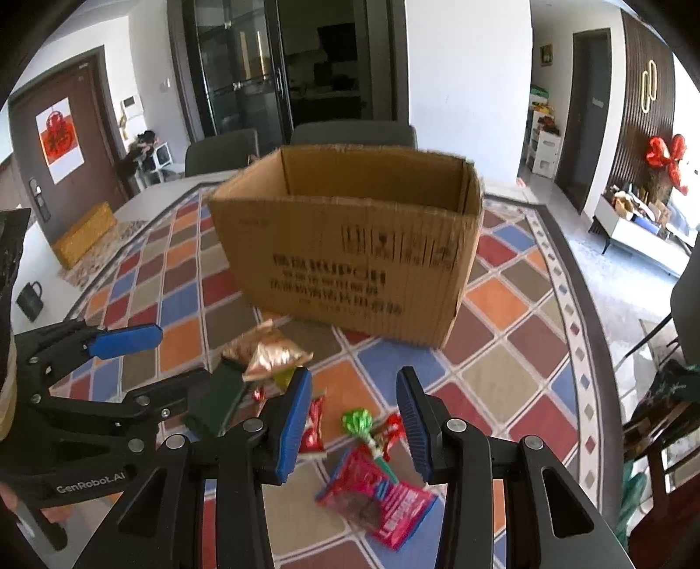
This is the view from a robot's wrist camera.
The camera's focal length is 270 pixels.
What's the length of the vector from the spot at (x=333, y=244) to the spot at (x=299, y=84) (inches)? Answer in JSON. Answer: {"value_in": 151.2}
What's the length of the vector from the spot at (x=560, y=268) to the spot at (x=334, y=256) (inches)? Answer in JSON. Answer: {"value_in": 14.2}
What's the length of the vector from the spot at (x=404, y=378) to the spot at (x=497, y=509) (inches)? Answer in JSON. Answer: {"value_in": 6.9}
depth of the spot at (x=333, y=244)
Use inches. Answer in JSON. Answer: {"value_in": 7.8}
